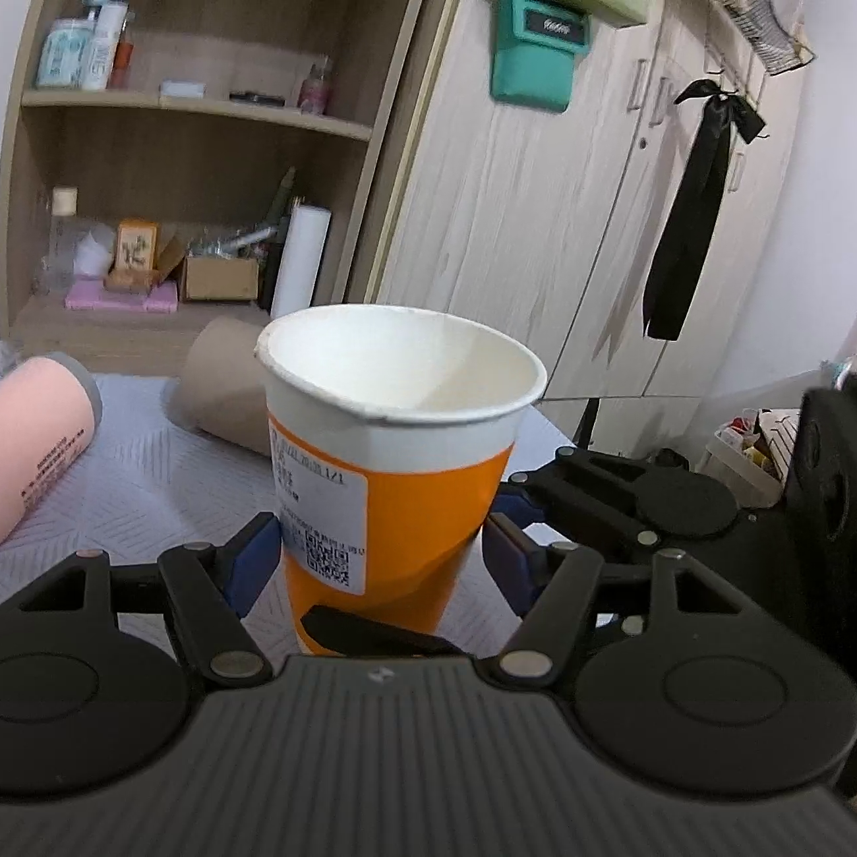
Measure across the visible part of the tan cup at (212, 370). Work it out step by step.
Actual size ≈ 7.2 cm
Edges: (209, 322), (218, 437)
Size in pixels = √((218 − 209)² + (437 − 322)²) = 115 px
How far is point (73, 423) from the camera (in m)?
0.22
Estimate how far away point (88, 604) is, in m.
0.07
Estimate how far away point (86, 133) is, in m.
0.62
